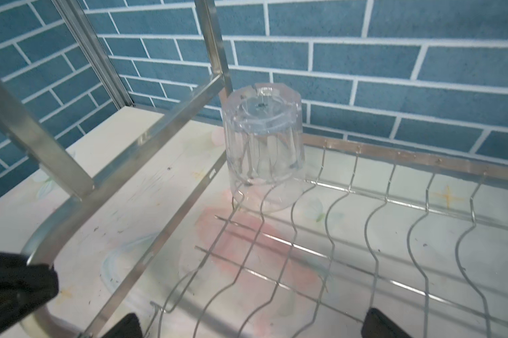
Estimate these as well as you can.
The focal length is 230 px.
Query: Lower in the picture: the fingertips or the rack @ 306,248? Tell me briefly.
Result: In the picture, the fingertips appear lower than the rack @ 306,248.
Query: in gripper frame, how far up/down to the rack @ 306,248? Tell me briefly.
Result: Shift 8.0 cm down.
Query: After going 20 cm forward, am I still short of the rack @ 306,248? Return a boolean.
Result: False
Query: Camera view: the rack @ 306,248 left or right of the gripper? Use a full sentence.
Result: With respect to the fingers, the rack @ 306,248 is located on the right.
